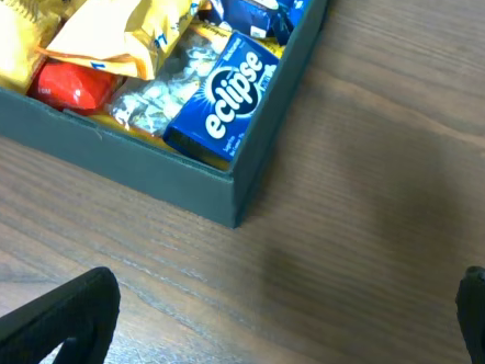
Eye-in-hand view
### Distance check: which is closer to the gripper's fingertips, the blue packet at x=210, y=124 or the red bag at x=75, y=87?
the blue packet

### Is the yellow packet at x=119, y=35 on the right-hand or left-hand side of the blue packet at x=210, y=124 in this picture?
left

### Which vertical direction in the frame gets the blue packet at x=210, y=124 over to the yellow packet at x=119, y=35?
up

